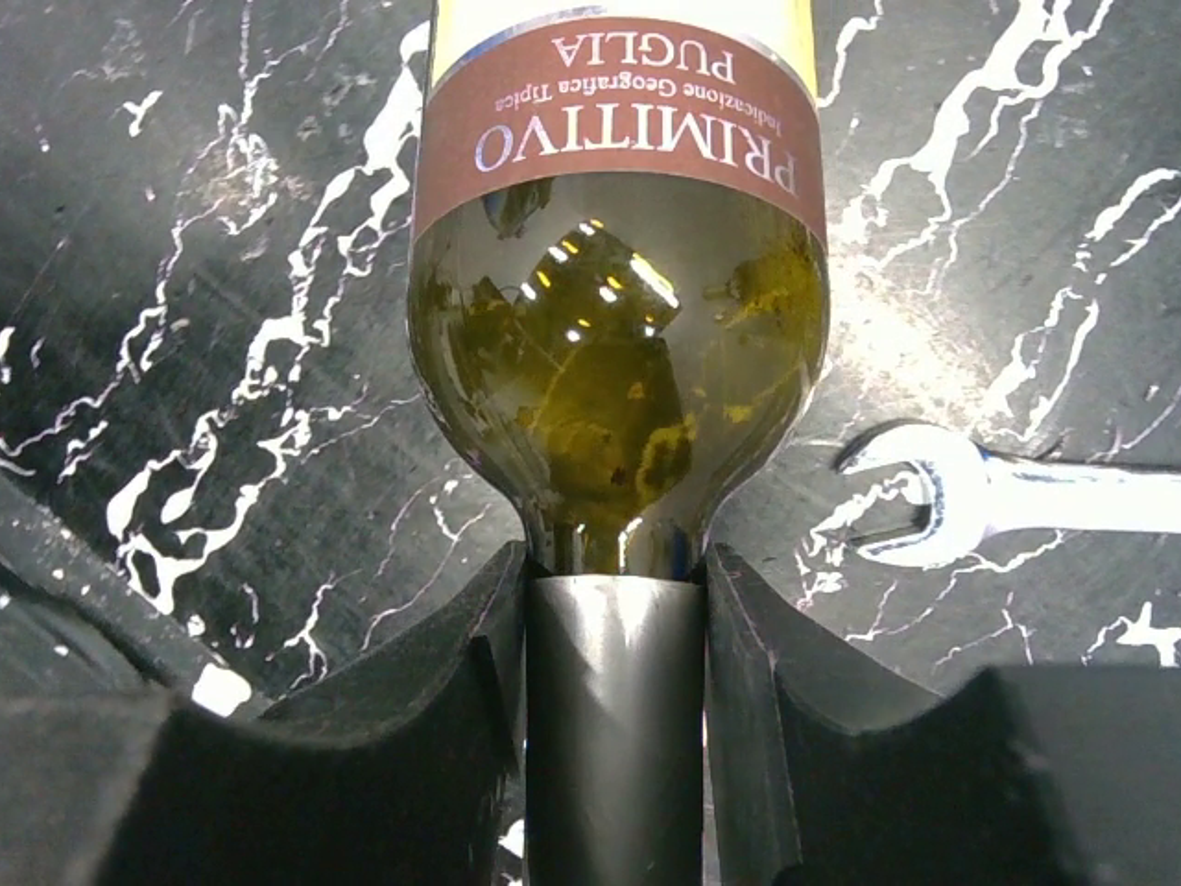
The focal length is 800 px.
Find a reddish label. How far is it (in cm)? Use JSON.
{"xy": [598, 93], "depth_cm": 11.4}
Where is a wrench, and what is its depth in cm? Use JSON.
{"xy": [995, 493], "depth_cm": 23.3}
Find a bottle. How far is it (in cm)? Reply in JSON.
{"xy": [620, 296], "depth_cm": 11.1}
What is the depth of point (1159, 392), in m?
0.230
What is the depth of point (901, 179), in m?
0.230
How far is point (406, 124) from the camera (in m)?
0.243
